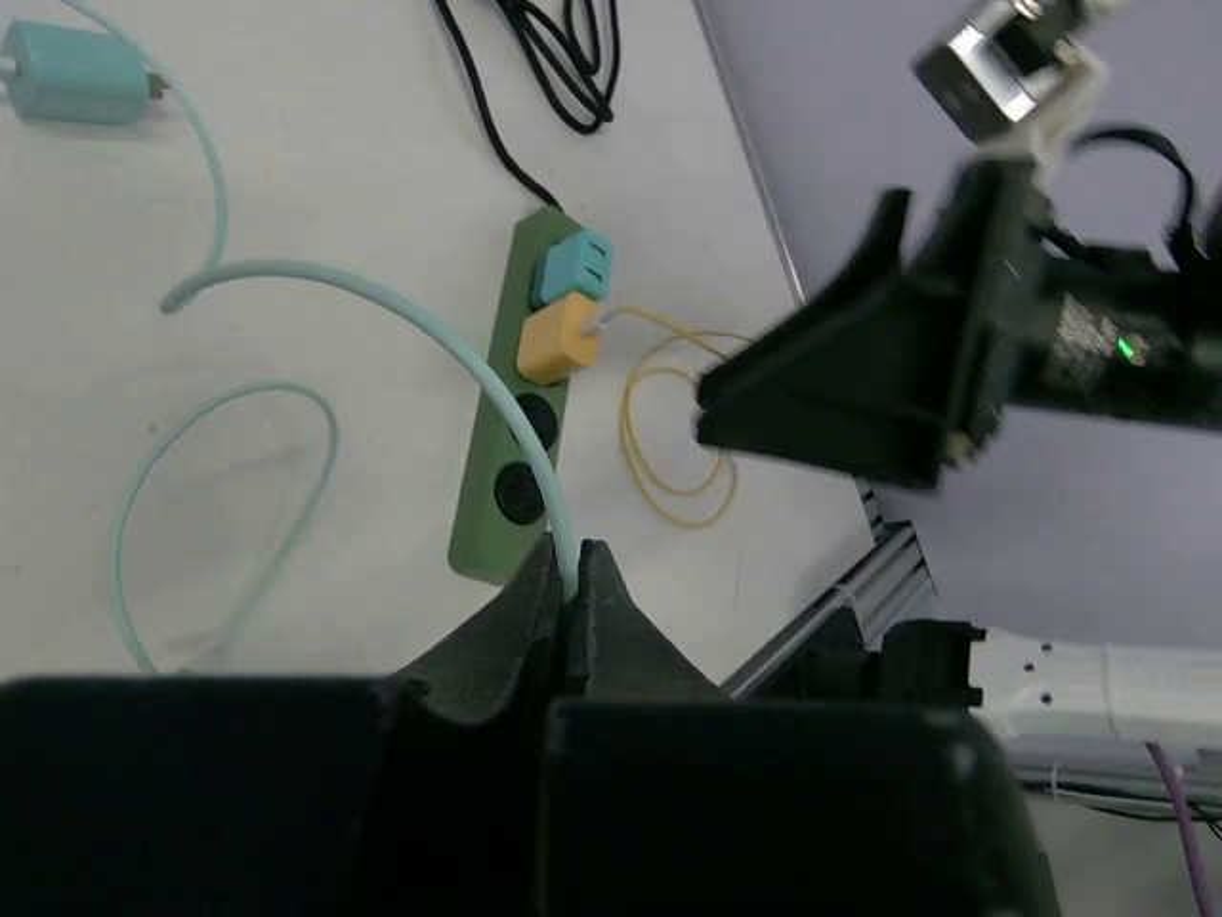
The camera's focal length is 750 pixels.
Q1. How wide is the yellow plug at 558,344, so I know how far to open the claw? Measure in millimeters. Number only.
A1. 48

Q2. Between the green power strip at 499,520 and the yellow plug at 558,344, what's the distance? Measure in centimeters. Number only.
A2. 10.3

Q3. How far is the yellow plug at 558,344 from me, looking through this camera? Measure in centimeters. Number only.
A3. 41.9

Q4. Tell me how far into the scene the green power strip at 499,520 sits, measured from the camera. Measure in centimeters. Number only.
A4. 41.6

